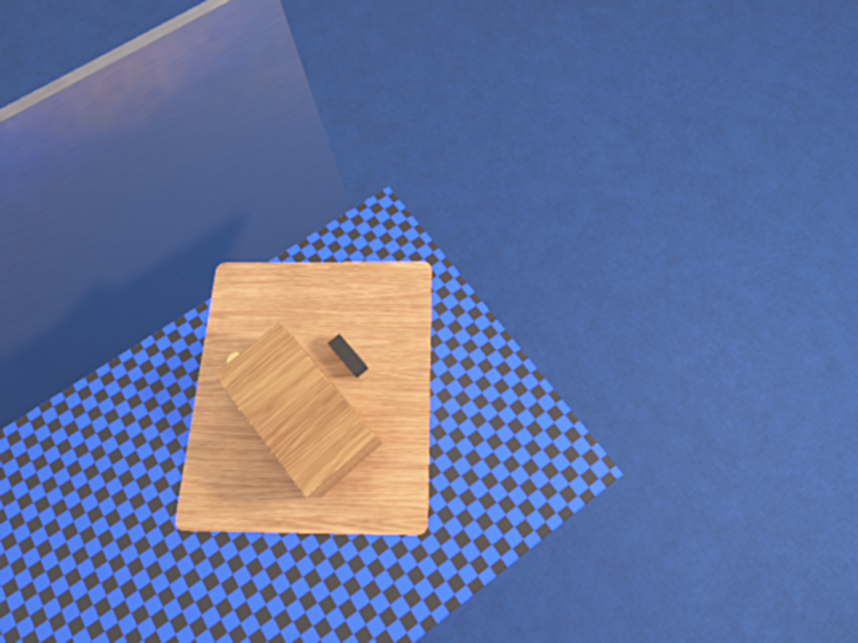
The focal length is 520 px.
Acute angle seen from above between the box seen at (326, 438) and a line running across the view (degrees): 49°
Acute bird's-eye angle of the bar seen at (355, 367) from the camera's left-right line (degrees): 49°
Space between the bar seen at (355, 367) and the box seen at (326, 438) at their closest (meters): 0.03 meters
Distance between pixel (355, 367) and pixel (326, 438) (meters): 0.12 meters
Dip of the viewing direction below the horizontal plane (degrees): 71°
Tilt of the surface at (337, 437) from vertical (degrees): 90°
